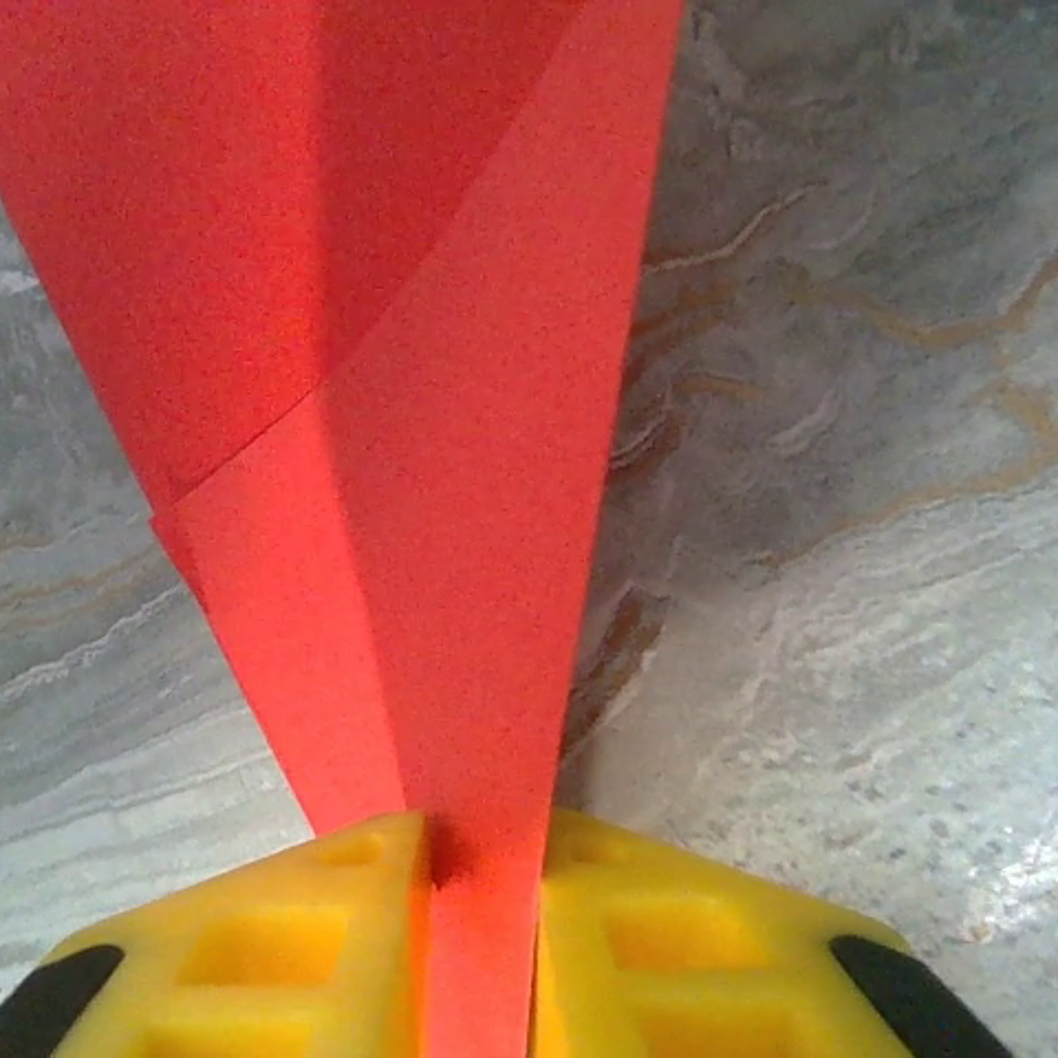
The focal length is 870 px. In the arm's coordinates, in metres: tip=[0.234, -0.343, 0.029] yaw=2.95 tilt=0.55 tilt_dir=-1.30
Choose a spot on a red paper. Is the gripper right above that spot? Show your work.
Red paper: pixel (329, 236)
Spot straight below the gripper: (468, 855)
Offset right in the picture ≈ -0.019 m
Offset up in the picture ≈ 0.072 m
Picture right, in the arm's axes = (cos(yaw), sin(yaw)) = (cos(2.95), sin(2.95)) = (-0.982, 0.190)
Picture up, in the arm's axes = (-sin(yaw), cos(yaw)) = (-0.190, -0.982)
Move = offset right × picture right + offset up × picture up = -0.019 × (-0.982, 0.190) + 0.072 × (-0.190, -0.982) = (0.005, -0.074) m
New position = tip + move = (0.234, -0.343) + (0.005, -0.074) = (0.239, -0.417) m
Length of the move = √(0.005² + (-0.074)²) = 0.074 m
Lined up (within 0.02 m)? 0.074 ≥ 0.02, so no
